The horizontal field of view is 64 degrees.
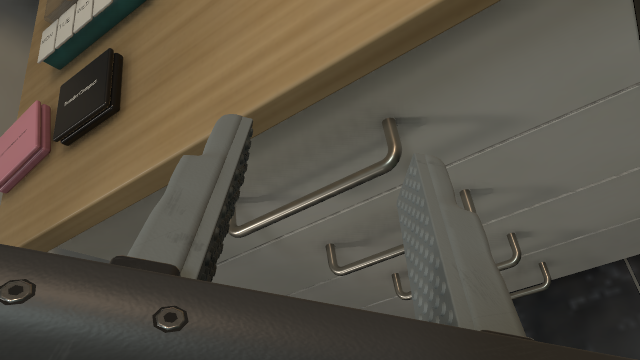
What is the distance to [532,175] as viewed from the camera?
0.489 m

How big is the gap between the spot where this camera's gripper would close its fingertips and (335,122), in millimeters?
208

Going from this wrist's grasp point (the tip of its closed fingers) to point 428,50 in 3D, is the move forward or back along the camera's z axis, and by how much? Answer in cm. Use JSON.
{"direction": "forward", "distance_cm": 15.3}

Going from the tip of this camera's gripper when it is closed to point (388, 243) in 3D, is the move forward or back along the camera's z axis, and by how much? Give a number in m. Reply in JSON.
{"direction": "forward", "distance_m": 0.424}

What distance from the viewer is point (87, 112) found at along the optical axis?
402mm

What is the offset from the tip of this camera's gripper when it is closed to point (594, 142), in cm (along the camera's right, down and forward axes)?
(24.0, -2.7, 28.6)

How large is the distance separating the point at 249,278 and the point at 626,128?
429mm

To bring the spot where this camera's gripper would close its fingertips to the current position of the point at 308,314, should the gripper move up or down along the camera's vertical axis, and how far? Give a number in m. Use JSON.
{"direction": "down", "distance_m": 0.026}

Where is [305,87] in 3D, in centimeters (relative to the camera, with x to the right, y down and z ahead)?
(-0.9, -5.5, 30.1)

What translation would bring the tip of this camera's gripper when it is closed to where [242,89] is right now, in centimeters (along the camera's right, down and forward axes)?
(-5.2, -5.1, 15.9)

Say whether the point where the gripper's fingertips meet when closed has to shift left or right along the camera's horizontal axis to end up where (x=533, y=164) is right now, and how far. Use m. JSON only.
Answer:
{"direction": "right", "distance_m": 0.194}

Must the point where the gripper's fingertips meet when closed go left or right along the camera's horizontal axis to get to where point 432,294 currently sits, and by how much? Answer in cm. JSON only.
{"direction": "right", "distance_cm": 2.3}

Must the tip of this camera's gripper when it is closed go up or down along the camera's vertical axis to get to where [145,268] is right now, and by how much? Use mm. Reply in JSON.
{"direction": "down", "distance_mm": 21}

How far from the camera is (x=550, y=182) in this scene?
0.509 m

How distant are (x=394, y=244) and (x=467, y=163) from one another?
175 mm

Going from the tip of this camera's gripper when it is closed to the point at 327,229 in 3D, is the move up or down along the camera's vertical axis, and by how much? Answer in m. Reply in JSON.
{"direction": "down", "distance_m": 0.057}

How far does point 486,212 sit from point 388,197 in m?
0.133

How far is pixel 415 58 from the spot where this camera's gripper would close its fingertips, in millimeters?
182

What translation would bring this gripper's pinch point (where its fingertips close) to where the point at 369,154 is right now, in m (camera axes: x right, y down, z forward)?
(0.038, -0.015, 0.249)

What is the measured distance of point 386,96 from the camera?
351 mm
